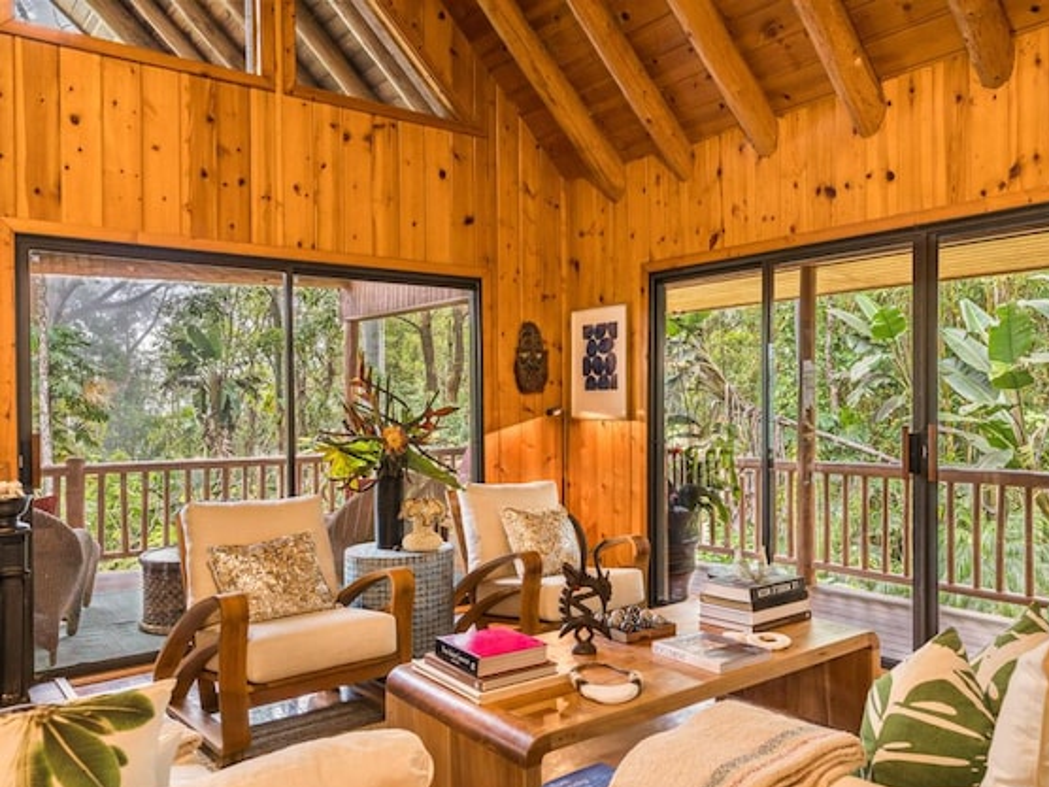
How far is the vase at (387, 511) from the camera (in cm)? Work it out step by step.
Edges: (389, 474), (388, 549)
Physical span ≈ 37.5 cm
Span in the image = √((389 − 388)² + (549 − 474)²) = 75 px
Focal length ≈ 860 px
Depth = focal length × physical span / span in the image = 860 × 37.5 / 75 = 430.0 cm
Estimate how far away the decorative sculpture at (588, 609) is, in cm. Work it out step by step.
Edges: (596, 563), (588, 656)
Physical span ≈ 30.0 cm
Span in the image = √((596 − 588)² + (656 − 563)²) = 93 px
Depth = focal length × physical span / span in the image = 860 × 30.0 / 93 = 277.4 cm
